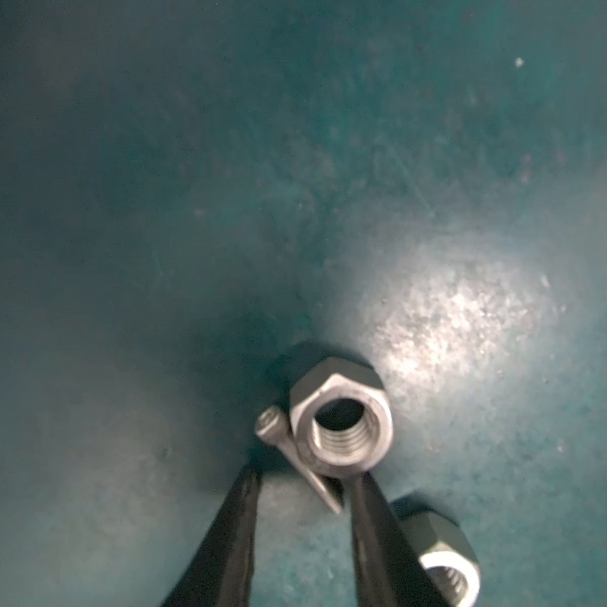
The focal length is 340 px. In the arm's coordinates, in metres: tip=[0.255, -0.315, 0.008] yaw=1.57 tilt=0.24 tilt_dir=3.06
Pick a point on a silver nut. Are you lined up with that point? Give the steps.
Silver nut: pixel (340, 420)
Spot straight below the gripper: (299, 485)
Error right in the picture ≈ 0.011 m
Error up in the picture ≈ 0.020 m
Picture right, in the arm's axes = (cos(yaw), sin(yaw)) = (cos(1.57), sin(1.57)) = (0.001, 1.000)
Picture up, in the arm's axes = (-sin(yaw), cos(yaw)) = (-1.000, 0.001)
Move = error right * picture right + error up * picture up = 0.011 * (0.001, 1.000) + 0.020 * (-1.000, 0.001) = (-0.020, 0.011) m
Goal = tip + move = (0.255, -0.315) + (-0.020, 0.011) = (0.235, -0.304) m
Distance to move = sqrt((-0.020)^2 + 0.011^2) = 0.023 m
Lined up (within 0.02 m)? 0.023 >= 0.02, so no
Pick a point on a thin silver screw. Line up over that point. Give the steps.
Thin silver screw: pixel (298, 462)
Spot straight below the gripper: (299, 485)
Error right in the picture ≈ -0.001 m
Error up in the picture ≈ 0.011 m
Picture right, in the arm's axes = (cos(yaw), sin(yaw)) = (cos(1.57), sin(1.57)) = (0.001, 1.000)
Picture up, in the arm's axes = (-sin(yaw), cos(yaw)) = (-1.000, 0.001)
Move = error right * picture right + error up * picture up = -0.001 * (0.001, 1.000) + 0.011 * (-1.000, 0.001) = (-0.011, -0.001) m
Goal = tip + move = (0.255, -0.315) + (-0.011, -0.001) = (0.244, -0.316) m
Distance to move = sqrt((-0.011)^2 + (-0.001)^2) = 0.011 m
Lined up already (within 0.02 m)? 0.011 < 0.02, so yes
